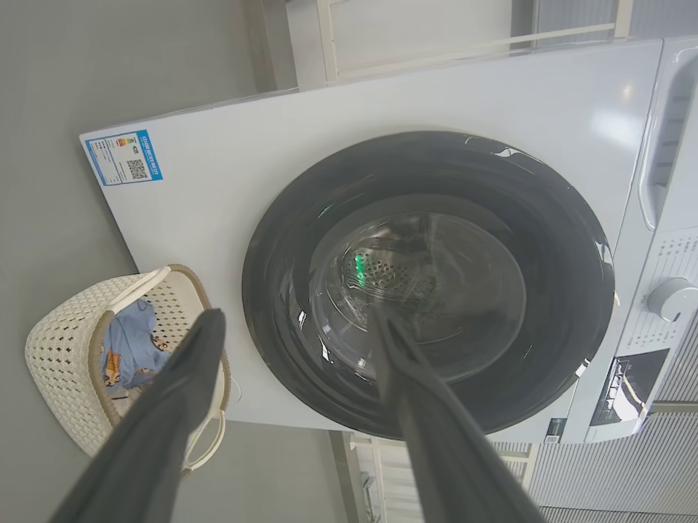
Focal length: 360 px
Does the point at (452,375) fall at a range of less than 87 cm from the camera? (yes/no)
yes
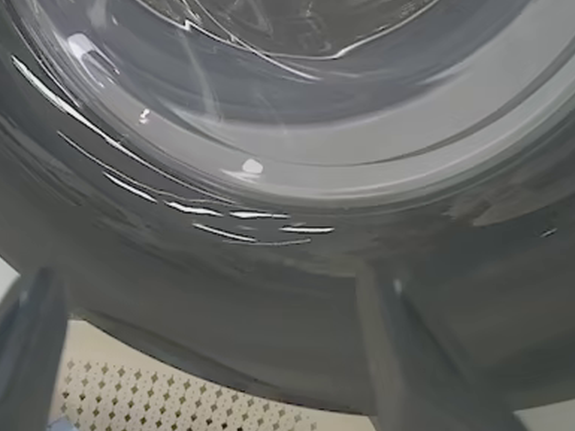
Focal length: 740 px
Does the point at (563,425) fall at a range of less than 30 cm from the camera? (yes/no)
no
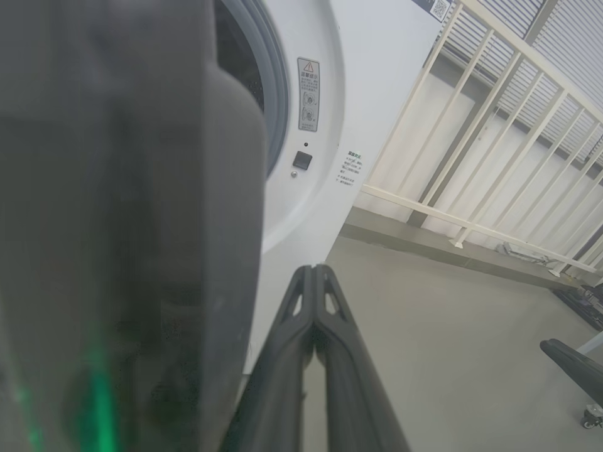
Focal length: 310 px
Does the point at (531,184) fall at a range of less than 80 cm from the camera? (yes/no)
no
